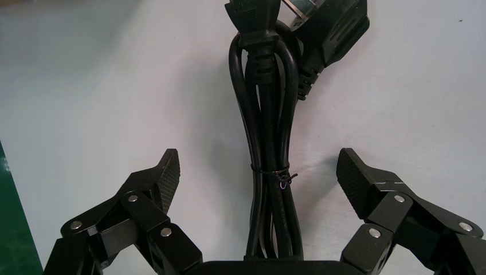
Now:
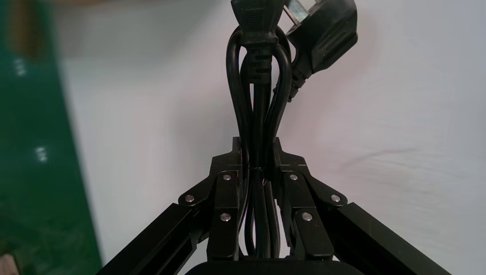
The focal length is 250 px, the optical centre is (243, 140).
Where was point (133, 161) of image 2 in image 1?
[41, 188]
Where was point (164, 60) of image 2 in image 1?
[52, 70]
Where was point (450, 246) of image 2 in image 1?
hidden
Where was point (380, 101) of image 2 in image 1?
hidden
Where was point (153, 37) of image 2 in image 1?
[34, 43]
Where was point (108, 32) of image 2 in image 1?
out of view
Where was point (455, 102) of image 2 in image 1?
[361, 104]
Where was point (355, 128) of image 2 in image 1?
hidden
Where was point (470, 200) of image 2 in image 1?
hidden
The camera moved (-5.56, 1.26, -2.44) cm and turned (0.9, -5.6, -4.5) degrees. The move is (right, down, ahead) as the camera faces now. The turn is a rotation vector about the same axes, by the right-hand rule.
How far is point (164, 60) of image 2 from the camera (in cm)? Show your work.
Match in image 1: (52, 70)
Lens distortion: small
With the camera's turn undone = (52, 70) rotated by (-0.9, 5.6, 4.5) degrees = (94, 66)
Disparity in x = 94 − 164 = -70 px
Pixels from centre = 94 − 243 = -149 px
Depth = (focal length × move right − pixels from centre × move ahead) / disparity = (250 × (-5.56) − (-149) × (-2.44)) / (-70) = (-1390 − 363.56) / (-70) = -1753.56 / (-70) = 25.1 cm
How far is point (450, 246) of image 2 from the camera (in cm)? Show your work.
Match in image 1: hidden, so can't triangulate
Depth by eye ≈ 18.9 cm
